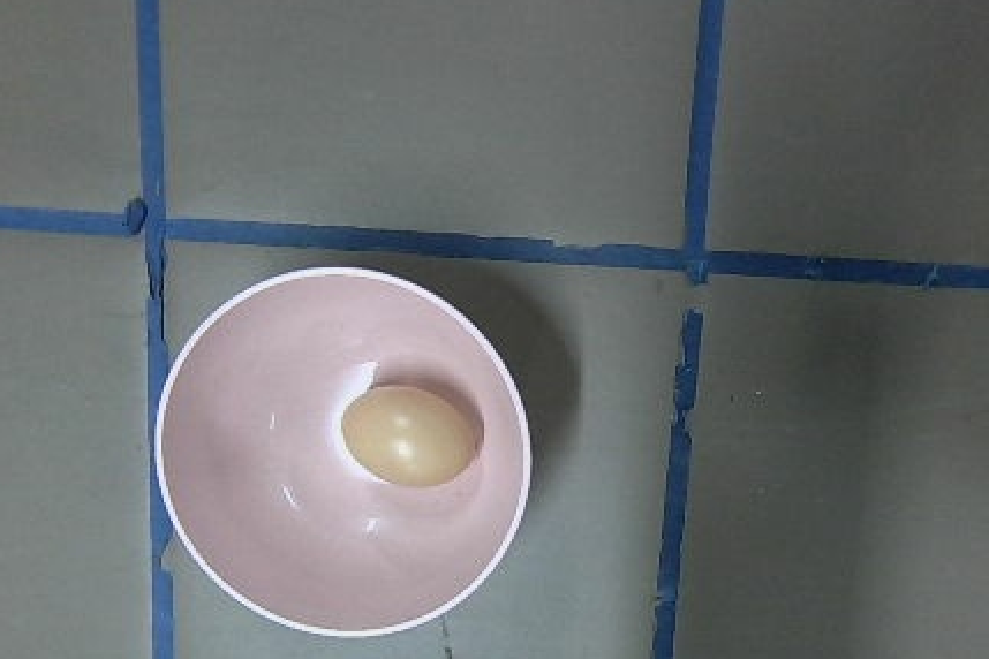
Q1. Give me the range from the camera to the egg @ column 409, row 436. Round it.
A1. 0.45 m

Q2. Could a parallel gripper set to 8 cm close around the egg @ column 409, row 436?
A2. yes

